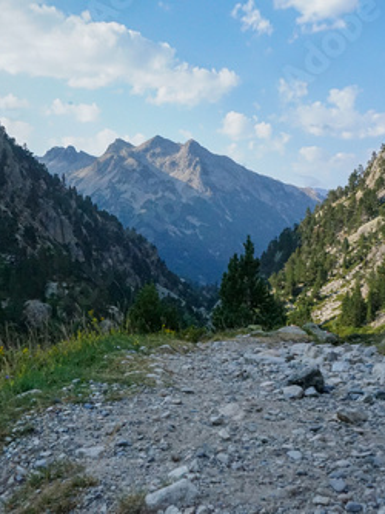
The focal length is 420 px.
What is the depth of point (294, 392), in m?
6.203
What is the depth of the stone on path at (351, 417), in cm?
490.6
